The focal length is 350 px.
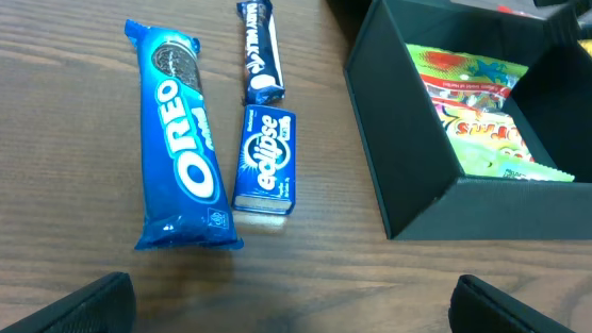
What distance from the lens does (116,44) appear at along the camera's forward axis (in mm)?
292

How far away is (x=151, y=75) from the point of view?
22.7 centimetres

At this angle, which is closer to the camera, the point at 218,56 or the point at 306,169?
the point at 306,169

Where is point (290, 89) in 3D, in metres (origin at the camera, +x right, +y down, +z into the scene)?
(-0.006, -0.068, 0.309)

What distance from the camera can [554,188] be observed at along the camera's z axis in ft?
0.643

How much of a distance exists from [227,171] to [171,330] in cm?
10.6

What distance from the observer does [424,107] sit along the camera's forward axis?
0.216 meters

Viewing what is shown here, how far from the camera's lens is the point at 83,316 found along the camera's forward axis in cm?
7.2

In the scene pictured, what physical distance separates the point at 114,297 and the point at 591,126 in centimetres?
37.6

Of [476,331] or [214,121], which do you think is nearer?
[476,331]

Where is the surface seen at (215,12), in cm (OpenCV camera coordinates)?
(-8.2, -15.8, 35.2)

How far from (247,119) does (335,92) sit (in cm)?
11.0

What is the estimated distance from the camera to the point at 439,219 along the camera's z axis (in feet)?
0.713

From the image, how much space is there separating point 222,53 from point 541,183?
26.4 cm

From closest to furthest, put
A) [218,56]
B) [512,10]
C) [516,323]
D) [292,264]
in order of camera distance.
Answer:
[516,323] → [292,264] → [218,56] → [512,10]

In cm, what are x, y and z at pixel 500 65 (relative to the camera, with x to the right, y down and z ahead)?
(19.3, -9.6, 32.9)

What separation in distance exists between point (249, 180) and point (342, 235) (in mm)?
74

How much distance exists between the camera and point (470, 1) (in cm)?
51.8

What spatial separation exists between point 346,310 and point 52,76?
0.269 metres

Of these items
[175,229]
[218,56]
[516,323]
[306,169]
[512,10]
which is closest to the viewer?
[516,323]

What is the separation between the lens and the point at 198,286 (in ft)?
0.638

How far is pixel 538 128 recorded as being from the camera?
1.149ft
